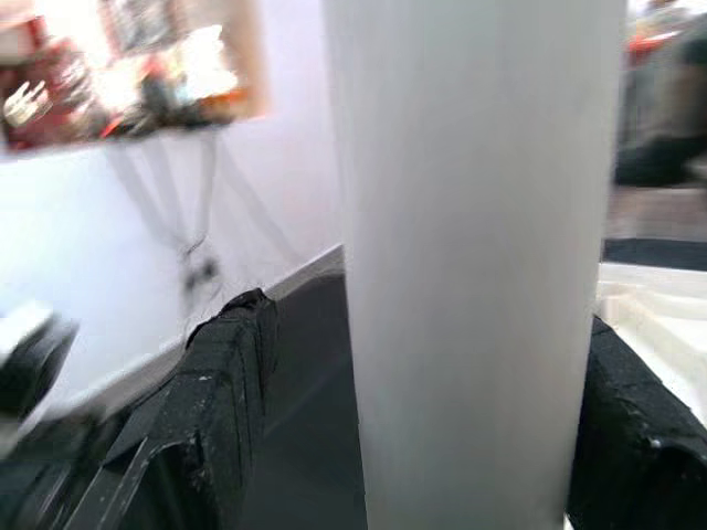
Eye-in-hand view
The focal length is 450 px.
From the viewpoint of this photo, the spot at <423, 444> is 0.065 meters away.
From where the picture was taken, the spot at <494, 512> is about 0.066 meters away.
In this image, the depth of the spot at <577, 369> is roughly 0.063 meters.
